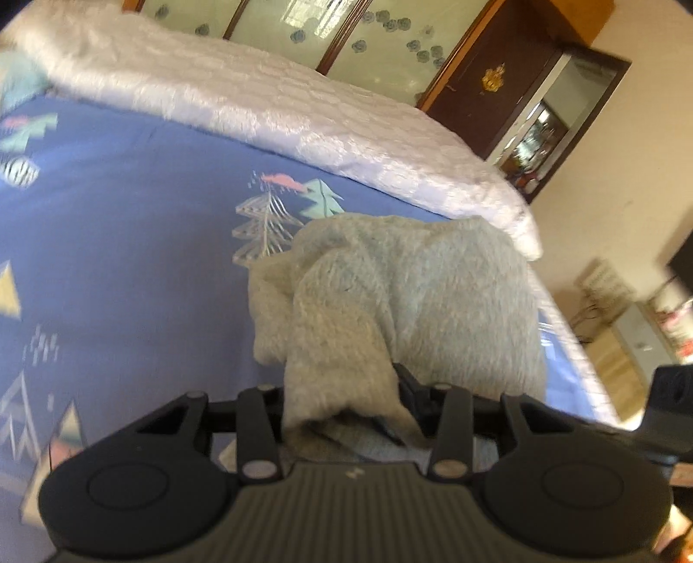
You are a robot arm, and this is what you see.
Q1. Of the spot at pixel (x=306, y=131) and the spot at pixel (x=208, y=108), which sits deeper in the scene?
A1. The spot at pixel (x=306, y=131).

Q2. Is the camera more than 4.9 centimetres away from the spot at pixel (x=249, y=402)?
A2. Yes.

Q3. Is the distance from the camera to the spot at pixel (x=219, y=385) smaller than the distance from the camera to the spot at pixel (x=600, y=119)?
A3. Yes.

Q4. How far into the scene is the spot at pixel (x=419, y=87), counting from the camera? Measure in cm.
A4. 174.9 centimetres.

Q5. Are the camera and the spot at pixel (x=243, y=305) separated by more than 50 centimetres?
A5. No.

